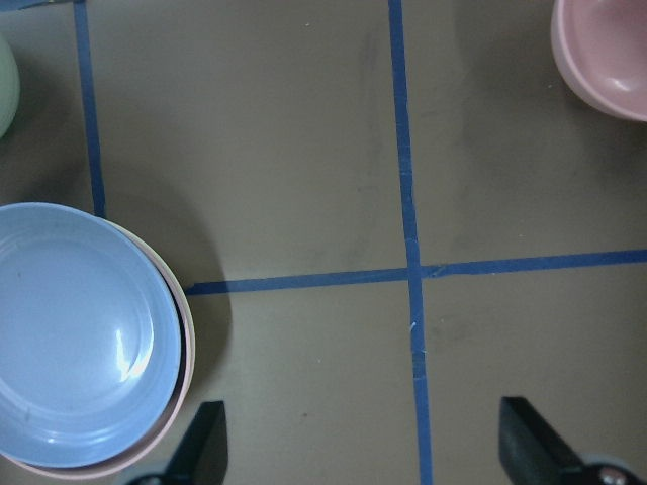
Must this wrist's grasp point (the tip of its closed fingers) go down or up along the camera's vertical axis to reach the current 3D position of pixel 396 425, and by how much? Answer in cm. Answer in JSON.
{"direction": "down", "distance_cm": 8.7}

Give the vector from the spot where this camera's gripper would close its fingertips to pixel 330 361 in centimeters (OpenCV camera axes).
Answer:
(-0.8, 3.5, 21.2)

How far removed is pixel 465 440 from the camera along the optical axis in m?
0.370

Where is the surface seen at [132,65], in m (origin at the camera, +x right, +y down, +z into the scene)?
(-0.148, -0.139, 0.363)

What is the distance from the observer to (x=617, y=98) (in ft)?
1.066

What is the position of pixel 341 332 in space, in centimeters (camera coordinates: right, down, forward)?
(1.3, 7.0, 37.0)

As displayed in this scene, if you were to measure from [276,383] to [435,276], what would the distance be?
0.152 m

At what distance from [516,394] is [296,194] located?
0.230 meters

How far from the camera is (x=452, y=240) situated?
1.177ft

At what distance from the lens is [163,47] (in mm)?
360

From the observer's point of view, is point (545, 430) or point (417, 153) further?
point (417, 153)

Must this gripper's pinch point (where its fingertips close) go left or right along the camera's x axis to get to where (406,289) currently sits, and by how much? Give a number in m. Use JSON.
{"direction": "right", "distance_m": 0.051}

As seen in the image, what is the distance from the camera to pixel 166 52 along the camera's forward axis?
360mm

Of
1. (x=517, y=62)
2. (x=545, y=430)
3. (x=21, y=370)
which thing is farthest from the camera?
(x=21, y=370)

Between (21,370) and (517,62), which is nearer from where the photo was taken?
(517,62)

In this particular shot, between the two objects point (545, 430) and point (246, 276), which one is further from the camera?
point (246, 276)

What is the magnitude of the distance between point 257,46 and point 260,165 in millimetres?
89

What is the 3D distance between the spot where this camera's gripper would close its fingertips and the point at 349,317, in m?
0.208

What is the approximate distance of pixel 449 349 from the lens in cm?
36.5

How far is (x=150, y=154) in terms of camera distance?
0.368m

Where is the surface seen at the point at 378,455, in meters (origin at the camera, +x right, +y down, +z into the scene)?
(0.043, 0.169, 0.376)

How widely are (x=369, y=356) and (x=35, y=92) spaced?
0.334 metres

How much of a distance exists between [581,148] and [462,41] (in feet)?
0.388

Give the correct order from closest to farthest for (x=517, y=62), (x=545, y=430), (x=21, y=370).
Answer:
1. (x=545, y=430)
2. (x=517, y=62)
3. (x=21, y=370)

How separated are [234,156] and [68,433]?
0.257 metres

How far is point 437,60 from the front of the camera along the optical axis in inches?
13.70

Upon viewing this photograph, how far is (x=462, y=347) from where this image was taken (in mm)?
364
